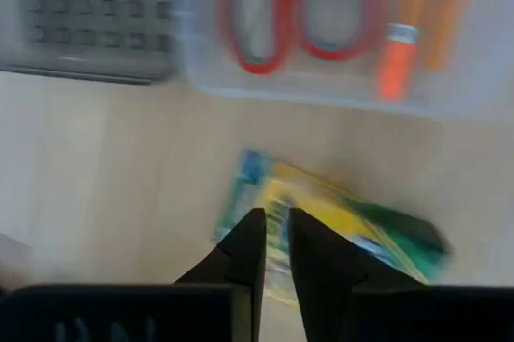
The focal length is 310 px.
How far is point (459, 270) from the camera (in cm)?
17.4
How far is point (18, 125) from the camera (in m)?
0.216
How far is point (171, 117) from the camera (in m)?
0.190
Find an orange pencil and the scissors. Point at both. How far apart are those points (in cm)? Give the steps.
Orange pencil: at (399, 53), depth ≈ 15.4 cm
Scissors: at (369, 34), depth ≈ 15.5 cm
Gap across the image ≈ 1.8 cm
Depth gap = 15.5 - 15.4 = 0.1 cm
Distance = √(gap across the image² + depth gap²) = √(1.8² + 0.1²) = 1.8 cm
